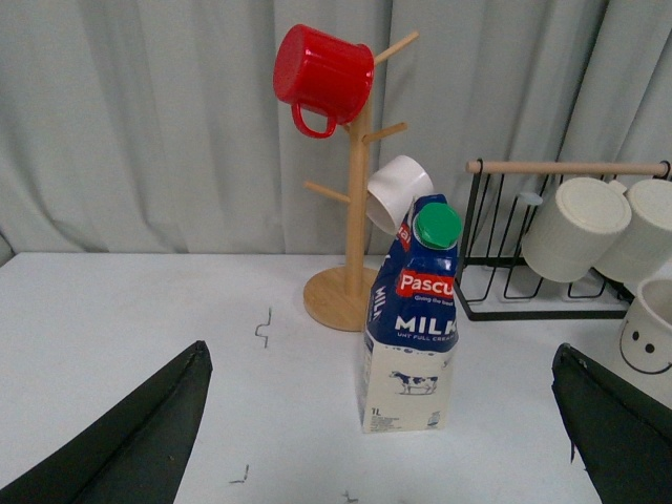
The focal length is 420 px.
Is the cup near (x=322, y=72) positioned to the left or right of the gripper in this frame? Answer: left
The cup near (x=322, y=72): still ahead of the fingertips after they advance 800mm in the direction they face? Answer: No
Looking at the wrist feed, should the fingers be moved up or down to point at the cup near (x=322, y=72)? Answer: up
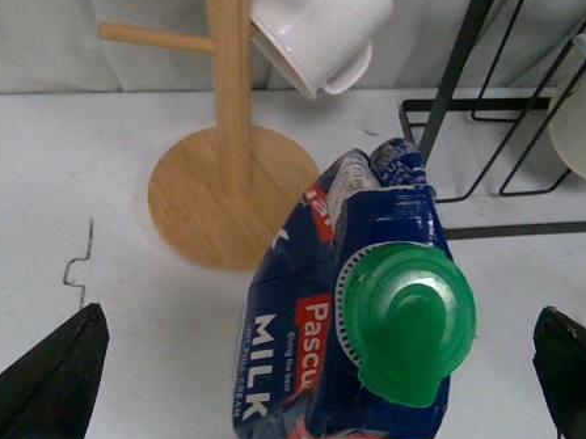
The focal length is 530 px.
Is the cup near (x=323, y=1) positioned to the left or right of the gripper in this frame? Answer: right
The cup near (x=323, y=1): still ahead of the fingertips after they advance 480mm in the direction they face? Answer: No
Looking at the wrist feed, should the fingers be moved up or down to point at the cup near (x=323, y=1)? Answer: up
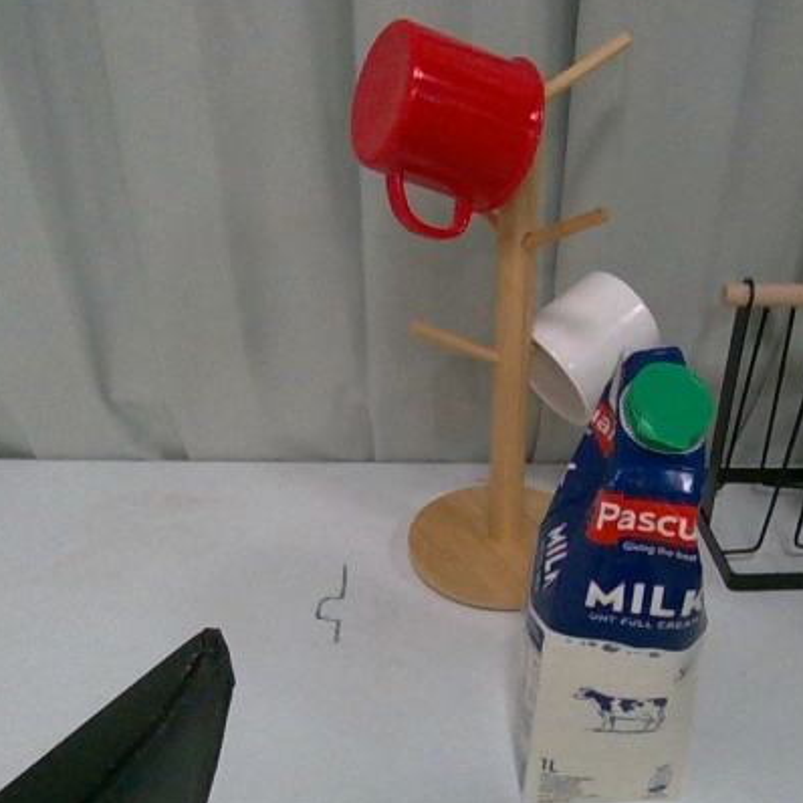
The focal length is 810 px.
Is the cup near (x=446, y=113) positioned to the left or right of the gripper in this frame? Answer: left
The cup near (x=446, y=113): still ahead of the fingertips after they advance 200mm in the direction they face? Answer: Yes
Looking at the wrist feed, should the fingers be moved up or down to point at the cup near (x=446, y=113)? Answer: up
